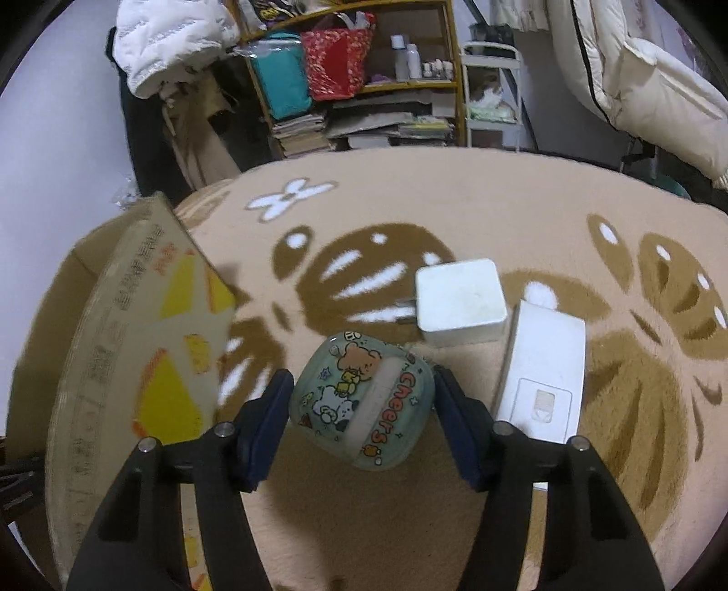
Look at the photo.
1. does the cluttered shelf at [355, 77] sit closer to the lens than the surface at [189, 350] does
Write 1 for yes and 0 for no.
0
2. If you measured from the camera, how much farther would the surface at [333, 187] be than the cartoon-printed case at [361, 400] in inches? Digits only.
7.6
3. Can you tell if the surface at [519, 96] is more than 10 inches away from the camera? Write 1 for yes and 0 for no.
1
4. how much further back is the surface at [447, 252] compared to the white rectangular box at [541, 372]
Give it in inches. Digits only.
3.1
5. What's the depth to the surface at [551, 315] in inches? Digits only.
5.7
